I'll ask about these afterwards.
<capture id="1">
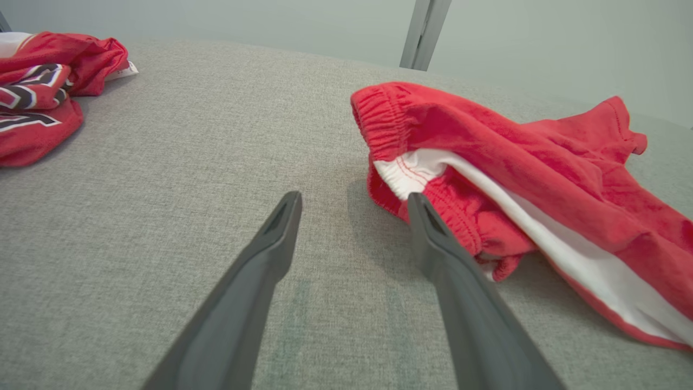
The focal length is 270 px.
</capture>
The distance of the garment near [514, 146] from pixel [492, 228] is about 0.04 m.
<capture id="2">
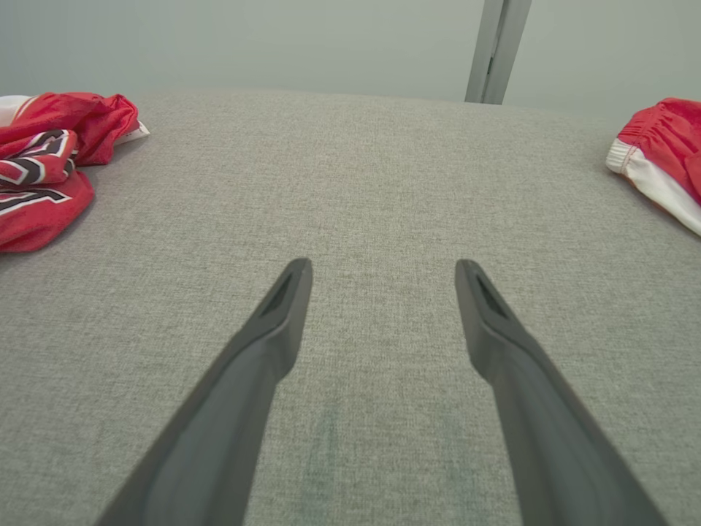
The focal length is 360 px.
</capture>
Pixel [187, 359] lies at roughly 0.16 m from the camera.
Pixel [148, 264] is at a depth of 0.20 m.
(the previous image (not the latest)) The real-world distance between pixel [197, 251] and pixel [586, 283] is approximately 0.21 m.
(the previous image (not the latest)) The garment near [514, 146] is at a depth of 0.12 m.
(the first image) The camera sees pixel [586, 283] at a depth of 0.13 m.
